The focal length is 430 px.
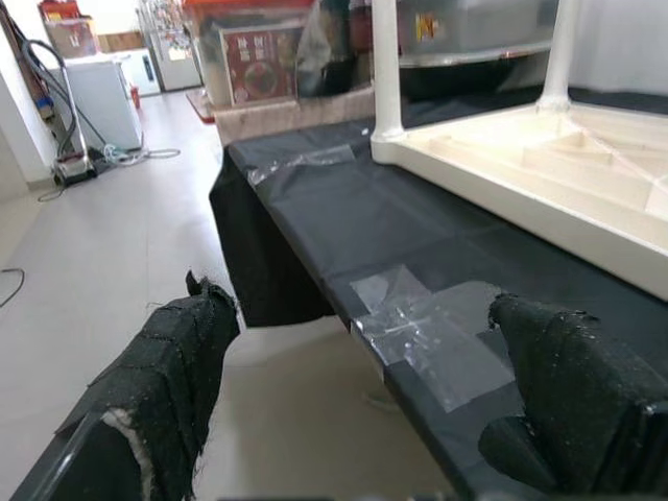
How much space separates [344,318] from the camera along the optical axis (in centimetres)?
35.6

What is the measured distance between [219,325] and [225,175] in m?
0.87

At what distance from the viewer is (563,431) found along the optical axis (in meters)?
0.08

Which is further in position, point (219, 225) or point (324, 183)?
point (219, 225)

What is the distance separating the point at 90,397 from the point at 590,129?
764mm

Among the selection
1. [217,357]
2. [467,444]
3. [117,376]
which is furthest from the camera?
[467,444]

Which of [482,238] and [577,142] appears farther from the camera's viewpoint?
[577,142]

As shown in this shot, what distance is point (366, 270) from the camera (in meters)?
0.40

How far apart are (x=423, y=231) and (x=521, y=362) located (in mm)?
374

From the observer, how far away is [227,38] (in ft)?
3.71

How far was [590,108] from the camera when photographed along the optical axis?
27.78 inches

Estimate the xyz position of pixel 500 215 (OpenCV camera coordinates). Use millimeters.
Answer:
(179, -38, 469)

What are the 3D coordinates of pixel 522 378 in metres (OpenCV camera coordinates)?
(0.040, 0.028, 0.093)

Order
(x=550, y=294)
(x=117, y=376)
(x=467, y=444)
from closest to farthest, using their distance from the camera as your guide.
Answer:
(x=117, y=376) → (x=467, y=444) → (x=550, y=294)

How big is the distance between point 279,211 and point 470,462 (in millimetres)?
392

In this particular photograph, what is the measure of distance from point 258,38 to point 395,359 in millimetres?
1105

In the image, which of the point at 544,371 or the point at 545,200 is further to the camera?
the point at 545,200

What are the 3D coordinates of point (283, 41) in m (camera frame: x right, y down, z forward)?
(-0.151, -0.579, 1.177)

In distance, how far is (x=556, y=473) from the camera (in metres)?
0.08

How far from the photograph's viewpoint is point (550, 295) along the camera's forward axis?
0.34 m

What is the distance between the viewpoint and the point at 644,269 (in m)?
0.33

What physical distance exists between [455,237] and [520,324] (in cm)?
35.9

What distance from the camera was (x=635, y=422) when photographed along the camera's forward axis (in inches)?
2.43
